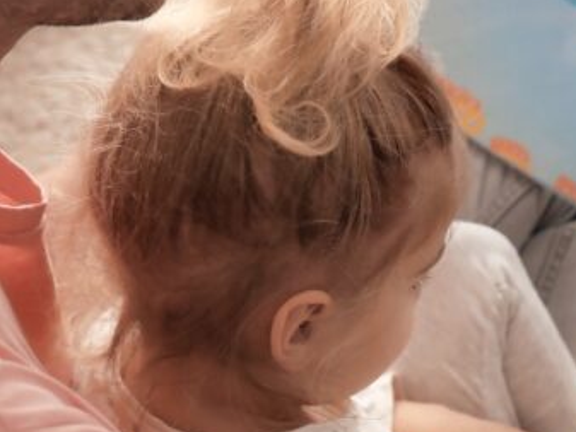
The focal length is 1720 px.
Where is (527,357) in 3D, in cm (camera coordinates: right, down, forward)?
(17, 10, 118)

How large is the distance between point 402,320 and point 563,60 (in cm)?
34

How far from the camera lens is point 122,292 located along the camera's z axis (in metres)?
0.92

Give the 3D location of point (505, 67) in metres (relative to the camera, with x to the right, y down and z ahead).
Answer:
(0.15, -0.10, 1.21)

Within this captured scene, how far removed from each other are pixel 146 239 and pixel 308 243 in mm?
86

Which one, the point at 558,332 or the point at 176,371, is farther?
the point at 558,332

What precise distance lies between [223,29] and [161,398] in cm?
19

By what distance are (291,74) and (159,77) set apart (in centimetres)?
7

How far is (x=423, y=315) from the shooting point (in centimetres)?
116

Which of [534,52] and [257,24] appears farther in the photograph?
[534,52]

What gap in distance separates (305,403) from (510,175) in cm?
40

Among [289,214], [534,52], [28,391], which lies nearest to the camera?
[28,391]

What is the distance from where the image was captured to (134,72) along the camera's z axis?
0.90 m

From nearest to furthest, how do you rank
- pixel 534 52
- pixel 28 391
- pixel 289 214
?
1. pixel 28 391
2. pixel 289 214
3. pixel 534 52

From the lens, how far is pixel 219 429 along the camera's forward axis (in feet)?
2.93

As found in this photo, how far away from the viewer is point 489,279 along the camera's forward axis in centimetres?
116

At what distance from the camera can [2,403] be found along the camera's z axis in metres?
0.69

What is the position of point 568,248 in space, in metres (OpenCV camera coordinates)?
(0.21, 0.02, 1.30)

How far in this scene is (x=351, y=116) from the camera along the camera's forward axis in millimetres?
844

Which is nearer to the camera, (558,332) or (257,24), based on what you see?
(257,24)

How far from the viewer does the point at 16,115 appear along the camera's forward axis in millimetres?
1680

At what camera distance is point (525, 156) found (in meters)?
1.24

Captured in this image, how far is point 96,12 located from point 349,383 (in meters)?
0.25
